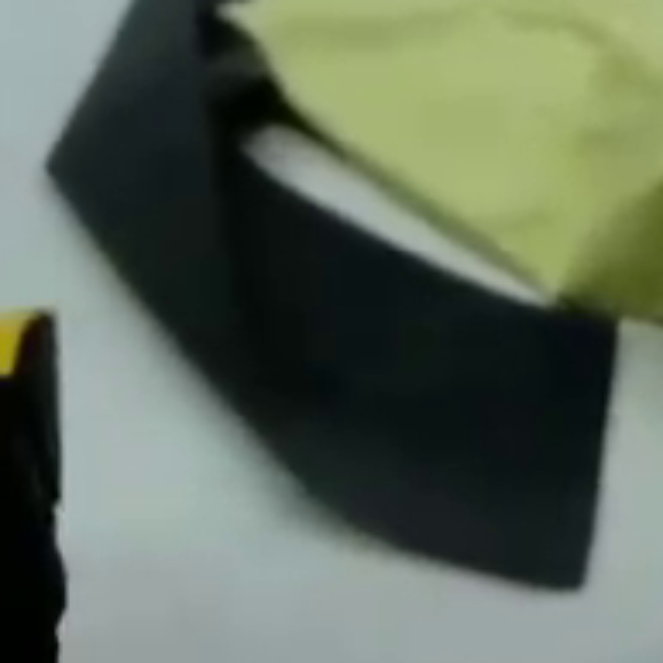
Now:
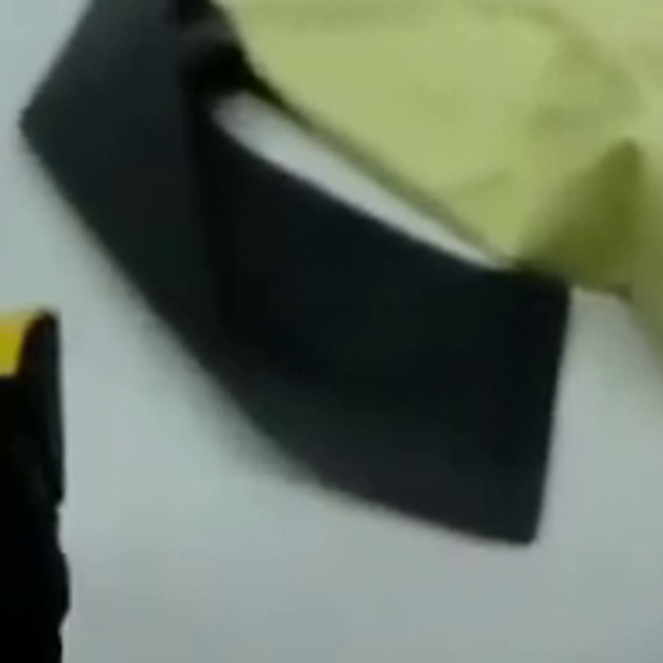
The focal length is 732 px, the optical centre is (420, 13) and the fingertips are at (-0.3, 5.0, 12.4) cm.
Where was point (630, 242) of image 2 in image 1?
out of view
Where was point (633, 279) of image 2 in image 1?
out of view
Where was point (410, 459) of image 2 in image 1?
[454, 508]
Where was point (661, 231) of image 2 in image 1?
out of view
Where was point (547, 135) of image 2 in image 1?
[591, 155]
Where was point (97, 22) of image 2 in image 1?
[123, 52]
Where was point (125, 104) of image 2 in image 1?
[150, 133]
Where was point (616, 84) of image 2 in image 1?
[659, 99]
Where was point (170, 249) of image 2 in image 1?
[197, 286]
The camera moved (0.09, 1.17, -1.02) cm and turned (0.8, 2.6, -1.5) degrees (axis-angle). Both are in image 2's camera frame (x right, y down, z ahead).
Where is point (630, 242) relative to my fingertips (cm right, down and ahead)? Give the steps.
Same point in image 1: out of view, so can't triangulate
Estimated depth ~ 21.7 cm
Right of the camera ~ 6.7 cm
Down from the camera ~ 7.2 cm
From the fingertips = (right, down, depth) - fingertips = (6.7, 7.2, 21.7) - (-0.3, 5.0, 12.4) = (7.0, 2.2, 9.3) cm
Is that point where the fingertips would close? no
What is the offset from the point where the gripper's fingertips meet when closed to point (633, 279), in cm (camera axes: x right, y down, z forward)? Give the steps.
Same point in image 1: out of view, so can't triangulate
Estimated depth ~ 21.8 cm
Right of the camera ~ 6.9 cm
Down from the camera ~ 8.6 cm
From the fingertips = (right, down, depth) - fingertips = (6.9, 8.6, 21.8) - (-0.3, 5.0, 12.4) = (7.2, 3.6, 9.4) cm
Is that point where the fingertips would close? no
